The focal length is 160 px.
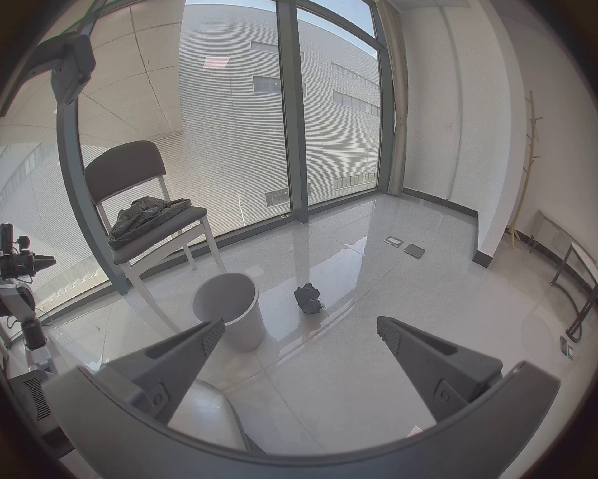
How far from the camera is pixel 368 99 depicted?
1.43 metres

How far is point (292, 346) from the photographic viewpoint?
21.06 inches

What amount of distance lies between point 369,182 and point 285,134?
1.38 metres

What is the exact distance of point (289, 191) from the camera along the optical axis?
134.3cm

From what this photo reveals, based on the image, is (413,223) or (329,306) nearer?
(329,306)

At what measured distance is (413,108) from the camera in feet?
4.67

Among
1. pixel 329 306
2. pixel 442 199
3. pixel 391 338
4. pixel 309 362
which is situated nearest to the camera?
pixel 391 338

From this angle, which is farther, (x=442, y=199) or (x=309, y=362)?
(x=442, y=199)

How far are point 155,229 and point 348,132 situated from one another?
1812 millimetres

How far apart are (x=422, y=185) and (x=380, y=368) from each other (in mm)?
2298

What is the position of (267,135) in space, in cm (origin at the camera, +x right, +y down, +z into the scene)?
(-23.3, -77.1, 105.8)

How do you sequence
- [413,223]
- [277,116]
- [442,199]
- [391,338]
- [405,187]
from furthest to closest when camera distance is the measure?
[405,187] > [442,199] > [413,223] > [277,116] > [391,338]

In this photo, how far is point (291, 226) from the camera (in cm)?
133.1

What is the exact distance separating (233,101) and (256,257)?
1.06 meters

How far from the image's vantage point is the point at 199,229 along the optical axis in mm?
566

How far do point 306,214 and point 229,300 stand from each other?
94.3cm

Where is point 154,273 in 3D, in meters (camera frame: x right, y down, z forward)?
(-0.995, 0.233, 0.862)

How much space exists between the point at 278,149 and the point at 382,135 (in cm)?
153.3

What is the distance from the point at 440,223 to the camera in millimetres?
1255

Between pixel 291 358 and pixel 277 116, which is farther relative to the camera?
pixel 277 116

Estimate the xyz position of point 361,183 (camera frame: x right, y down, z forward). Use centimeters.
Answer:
(79.4, -70.2, 189.9)

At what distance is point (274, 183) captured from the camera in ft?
4.12

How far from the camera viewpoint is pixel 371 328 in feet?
1.84
